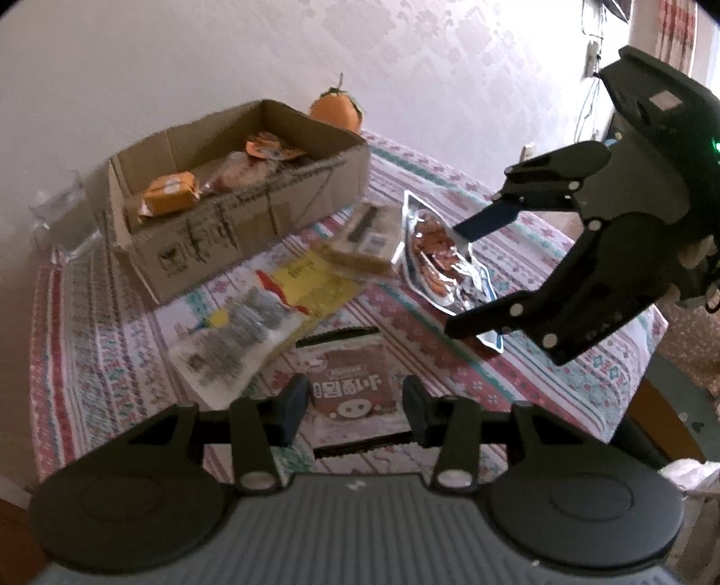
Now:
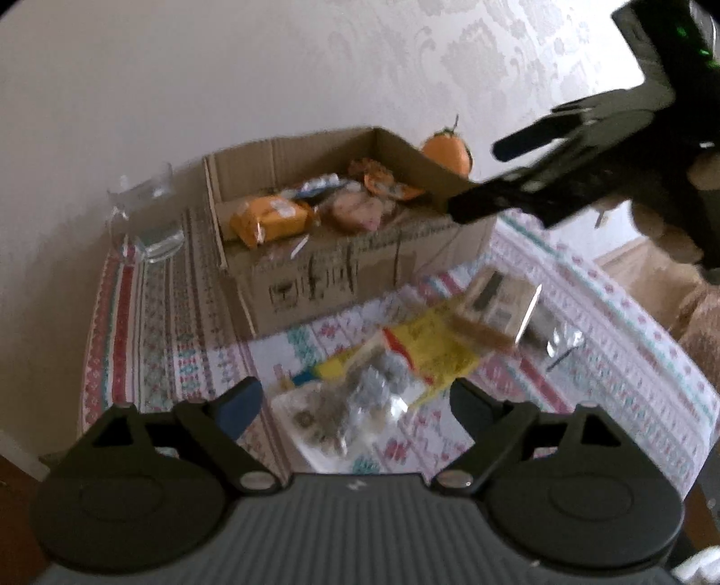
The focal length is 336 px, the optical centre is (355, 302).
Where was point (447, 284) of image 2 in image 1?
[330, 227]
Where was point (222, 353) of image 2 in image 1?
[134, 325]
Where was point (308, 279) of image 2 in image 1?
[190, 241]
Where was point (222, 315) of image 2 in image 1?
[133, 293]
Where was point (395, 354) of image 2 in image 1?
[266, 290]
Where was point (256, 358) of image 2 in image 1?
[161, 322]
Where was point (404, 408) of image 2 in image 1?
[283, 339]
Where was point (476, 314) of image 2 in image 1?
[351, 245]
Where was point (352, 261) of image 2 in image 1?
[226, 218]
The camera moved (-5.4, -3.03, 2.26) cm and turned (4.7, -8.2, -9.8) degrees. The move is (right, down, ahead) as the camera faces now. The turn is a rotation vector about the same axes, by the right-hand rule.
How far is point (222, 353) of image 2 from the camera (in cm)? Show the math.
Same point in image 1: (134, 325)
Lens distortion: too large to triangulate
Depth ≈ 25.2 cm
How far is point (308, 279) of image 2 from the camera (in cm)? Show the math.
Same point in image 1: (190, 241)
Lens distortion: too large to triangulate
Depth ≈ 24.1 cm
